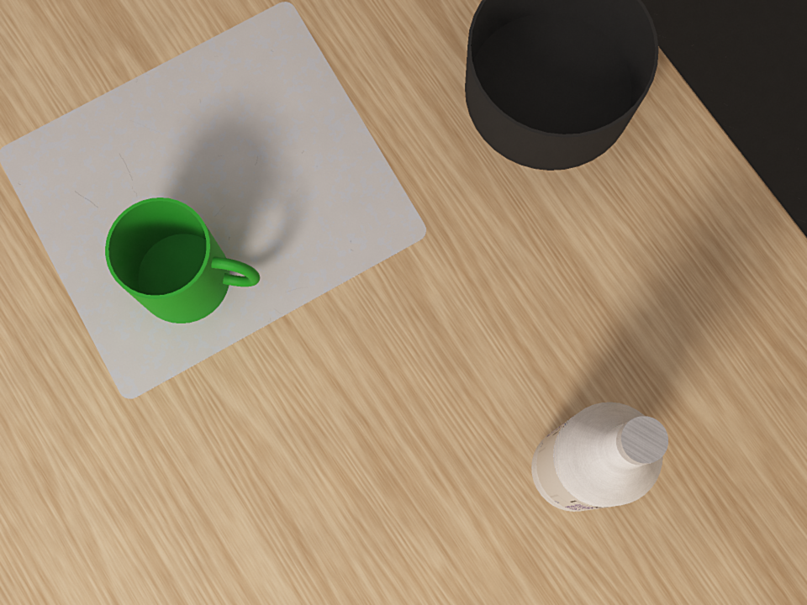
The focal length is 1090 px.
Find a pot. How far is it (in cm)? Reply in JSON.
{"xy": [557, 76], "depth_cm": 106.0}
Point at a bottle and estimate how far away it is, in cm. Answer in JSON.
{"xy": [599, 458], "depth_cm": 75.6}
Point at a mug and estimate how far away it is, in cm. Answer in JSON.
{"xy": [170, 260], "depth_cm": 102.1}
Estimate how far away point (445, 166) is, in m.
1.04
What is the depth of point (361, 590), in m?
0.96
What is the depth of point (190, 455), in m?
0.99
